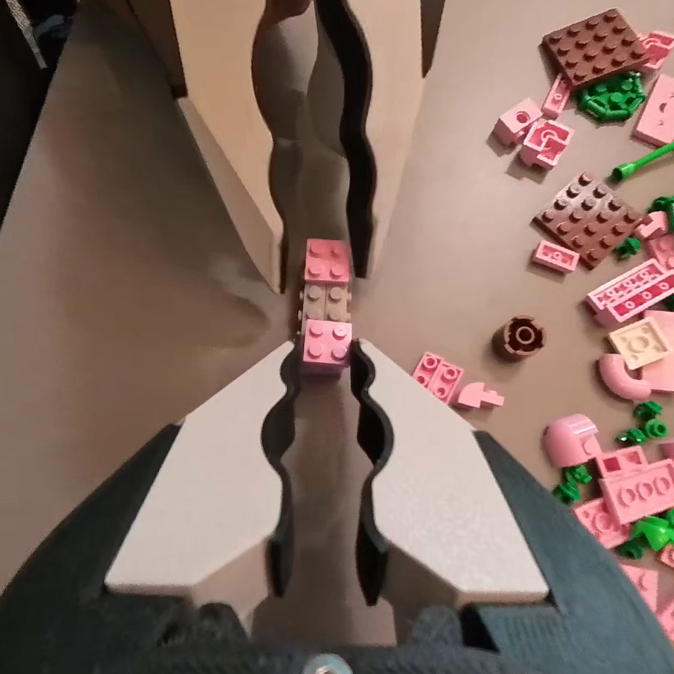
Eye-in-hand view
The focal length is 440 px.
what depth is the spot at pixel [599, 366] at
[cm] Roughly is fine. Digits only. 17
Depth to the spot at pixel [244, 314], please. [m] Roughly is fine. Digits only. 0.17
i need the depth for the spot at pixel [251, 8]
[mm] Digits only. 122
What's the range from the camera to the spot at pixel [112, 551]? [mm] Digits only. 64
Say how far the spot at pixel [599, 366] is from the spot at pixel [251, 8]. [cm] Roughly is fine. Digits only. 16
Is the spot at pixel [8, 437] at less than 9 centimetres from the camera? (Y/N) N
